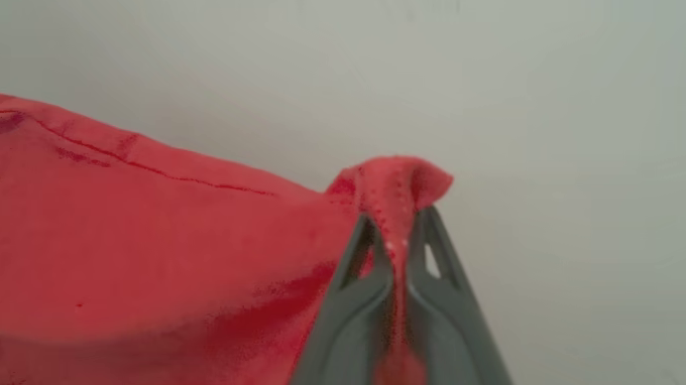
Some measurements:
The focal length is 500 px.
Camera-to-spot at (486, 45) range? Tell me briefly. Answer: 22.5 cm from the camera.
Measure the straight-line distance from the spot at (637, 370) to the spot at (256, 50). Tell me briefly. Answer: roughly 28.2 cm
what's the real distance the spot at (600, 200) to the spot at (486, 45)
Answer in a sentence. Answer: The distance is about 9.5 cm.
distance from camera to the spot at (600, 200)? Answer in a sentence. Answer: Its depth is about 23.2 cm.
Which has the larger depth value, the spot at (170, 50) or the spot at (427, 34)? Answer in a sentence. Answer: The spot at (170, 50) is further away.
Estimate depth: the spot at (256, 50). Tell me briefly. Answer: 28.1 cm, roughly.
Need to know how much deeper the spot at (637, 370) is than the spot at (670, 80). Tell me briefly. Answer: About 6.7 cm further away.
